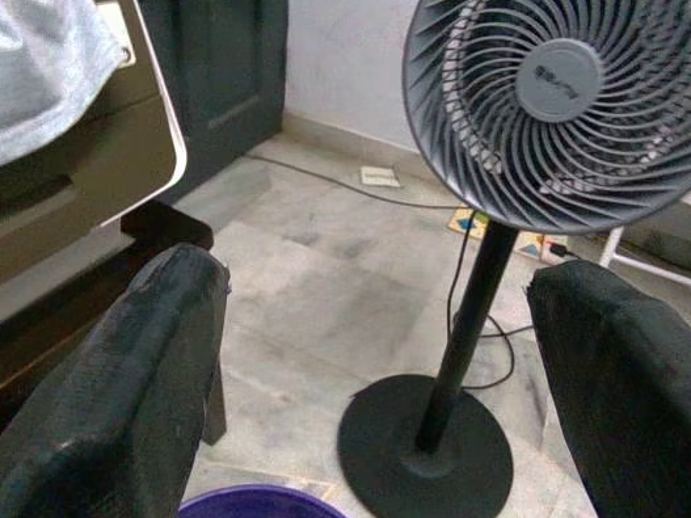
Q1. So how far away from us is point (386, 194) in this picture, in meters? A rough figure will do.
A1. Estimated at 1.45 meters.

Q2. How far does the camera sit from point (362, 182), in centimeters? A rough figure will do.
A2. It's 148 centimeters away.

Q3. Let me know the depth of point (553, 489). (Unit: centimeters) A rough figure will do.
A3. Depth: 87 centimeters.

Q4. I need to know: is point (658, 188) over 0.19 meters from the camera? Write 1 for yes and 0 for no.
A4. 1

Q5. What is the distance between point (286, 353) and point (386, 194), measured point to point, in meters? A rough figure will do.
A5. It's about 0.60 meters.

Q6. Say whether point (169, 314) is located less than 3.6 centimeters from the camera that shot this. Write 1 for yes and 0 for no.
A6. 0

